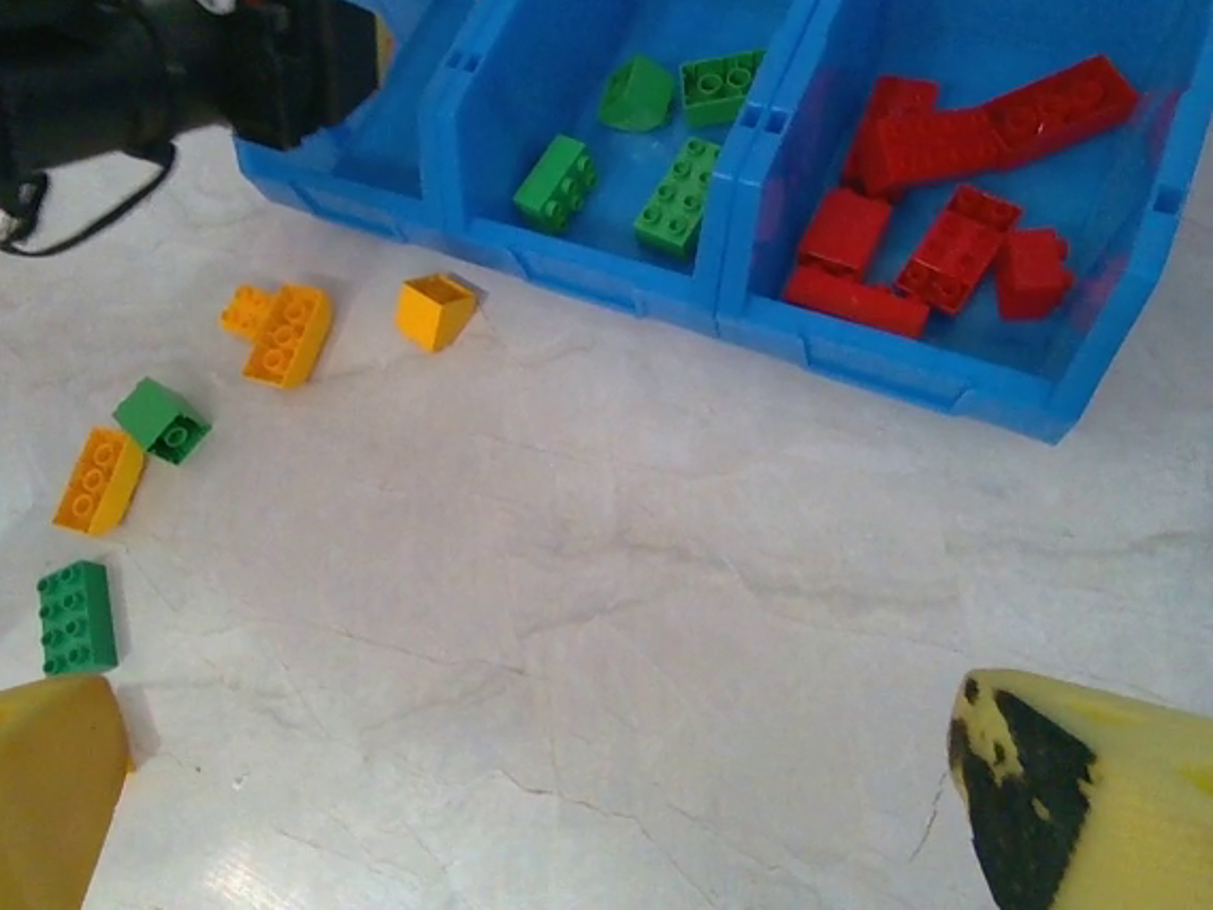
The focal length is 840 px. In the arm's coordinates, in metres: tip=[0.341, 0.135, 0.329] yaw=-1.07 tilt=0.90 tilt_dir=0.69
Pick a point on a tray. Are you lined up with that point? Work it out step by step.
Tray: pixel (574, 269)
Spot straight below the gripper: (699, 755)
Gap right in the picture ≈ -0.040 m
Gap up in the picture ≈ 0.229 m
Picture right, in the arm's axes = (cos(yaw), sin(yaw)) = (cos(-1.07), sin(-1.07)) = (0.480, -0.877)
Picture up, in the arm's axes = (-sin(yaw), cos(yaw)) = (0.877, 0.480)
Move = gap right * picture right + gap up * picture up = -0.040 * (0.480, -0.877) + 0.229 * (0.877, 0.480) = (0.182, 0.145) m
New position = tip + move = (0.341, 0.135) + (0.182, 0.145) = (0.523, 0.280) m
Distance to move = sqrt(0.182^2 + 0.145^2) = 0.233 m
Lined up (within 0.02 m)? 0.233 >= 0.02, so no
